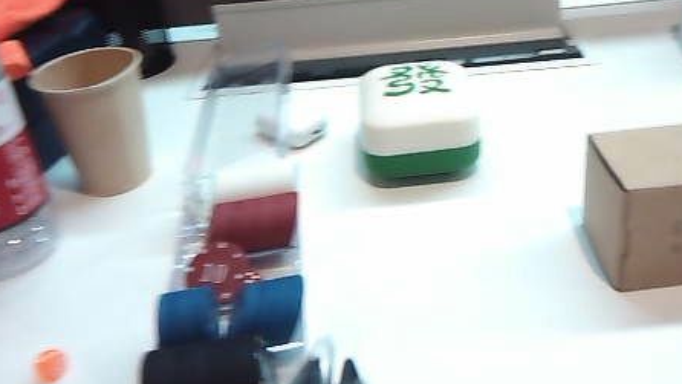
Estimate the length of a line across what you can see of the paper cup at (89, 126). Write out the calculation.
Physical size ≈ 11.0 cm
Opposite edges: (83, 50), (96, 195)
Size in pixels = √((96 − 83)² + (195 − 50)²) = 146 px
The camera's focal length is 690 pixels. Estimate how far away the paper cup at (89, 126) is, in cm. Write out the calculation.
Depth = focal length × physical size / size in pixels = 690 × 11.0 / 146 = 52.0 cm
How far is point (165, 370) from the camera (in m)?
0.31
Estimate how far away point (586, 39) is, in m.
0.71
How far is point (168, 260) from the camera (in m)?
0.45
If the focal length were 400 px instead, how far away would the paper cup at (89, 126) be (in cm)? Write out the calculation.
Depth = focal length × physical size / size in pixels = 400 × 11.0 / 146 = 30.1 cm
